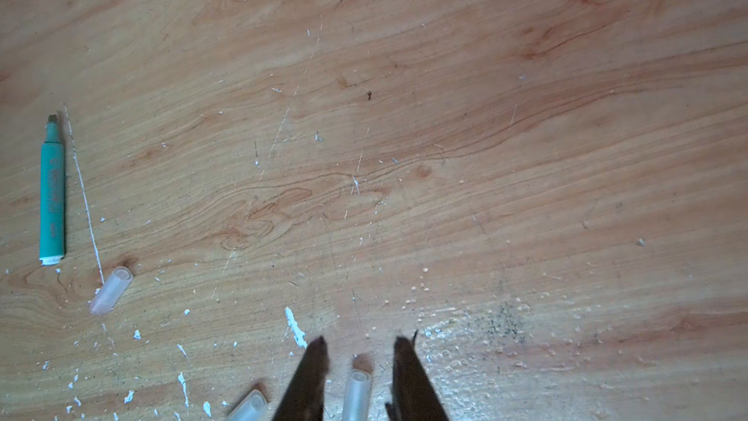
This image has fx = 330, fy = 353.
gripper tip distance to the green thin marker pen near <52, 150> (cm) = 34.4
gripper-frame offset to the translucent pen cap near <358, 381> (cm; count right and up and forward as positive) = (0.1, -11.8, 6.7)
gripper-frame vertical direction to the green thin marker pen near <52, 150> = down
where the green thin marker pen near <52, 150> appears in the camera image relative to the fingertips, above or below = above
